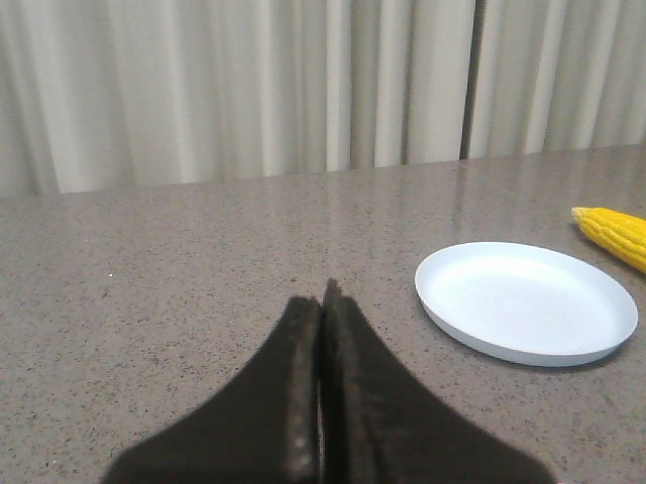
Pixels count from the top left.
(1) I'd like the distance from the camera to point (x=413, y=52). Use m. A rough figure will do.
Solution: 0.82 meters.
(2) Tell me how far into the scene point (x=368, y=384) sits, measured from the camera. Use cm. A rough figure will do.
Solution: 8 centimeters.
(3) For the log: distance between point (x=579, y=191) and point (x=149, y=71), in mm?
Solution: 642 millimeters.
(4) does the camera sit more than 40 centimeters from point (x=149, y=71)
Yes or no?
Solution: Yes.
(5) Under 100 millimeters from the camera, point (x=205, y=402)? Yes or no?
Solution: Yes.
